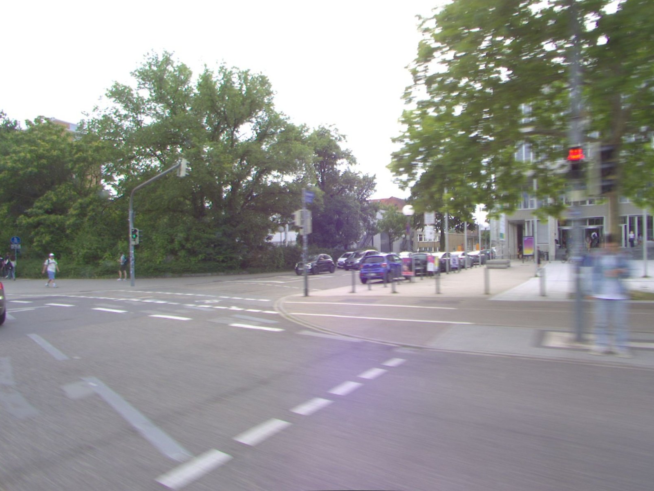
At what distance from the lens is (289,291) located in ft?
59.7

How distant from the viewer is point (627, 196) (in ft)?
39.6

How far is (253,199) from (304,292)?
726 inches

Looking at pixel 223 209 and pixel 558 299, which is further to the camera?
pixel 223 209

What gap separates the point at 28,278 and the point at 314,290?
21912 mm

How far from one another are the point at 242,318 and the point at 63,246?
88.8 feet

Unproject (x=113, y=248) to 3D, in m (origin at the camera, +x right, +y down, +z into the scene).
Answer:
(-15.43, 0.19, 30.13)

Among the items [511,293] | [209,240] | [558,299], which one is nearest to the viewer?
[558,299]

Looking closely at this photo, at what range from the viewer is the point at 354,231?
44.9 metres

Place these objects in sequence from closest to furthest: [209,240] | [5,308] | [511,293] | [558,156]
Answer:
[5,308], [558,156], [511,293], [209,240]

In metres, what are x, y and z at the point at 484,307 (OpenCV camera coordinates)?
(4.21, 1.60, 10.44)

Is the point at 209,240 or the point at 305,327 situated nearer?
the point at 305,327

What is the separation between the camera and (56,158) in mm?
32853

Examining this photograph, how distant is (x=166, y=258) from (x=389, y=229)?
36930mm

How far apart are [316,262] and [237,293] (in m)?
13.2

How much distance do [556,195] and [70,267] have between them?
29.7 meters

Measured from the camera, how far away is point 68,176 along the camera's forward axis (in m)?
34.0

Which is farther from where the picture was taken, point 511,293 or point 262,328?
point 511,293

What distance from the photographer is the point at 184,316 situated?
11003 mm

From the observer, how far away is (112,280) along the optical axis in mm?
26585

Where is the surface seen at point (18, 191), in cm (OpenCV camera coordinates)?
(-2556, -428, 3514)

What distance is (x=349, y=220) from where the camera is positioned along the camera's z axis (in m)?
51.2

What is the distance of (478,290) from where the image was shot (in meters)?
15.8
